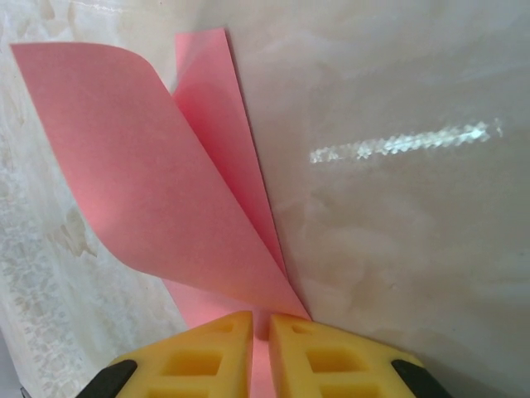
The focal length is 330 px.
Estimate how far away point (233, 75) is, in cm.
7.7
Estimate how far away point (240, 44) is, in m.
0.074
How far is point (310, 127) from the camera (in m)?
0.068
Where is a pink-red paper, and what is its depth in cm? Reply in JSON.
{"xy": [168, 191], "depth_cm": 8.0}
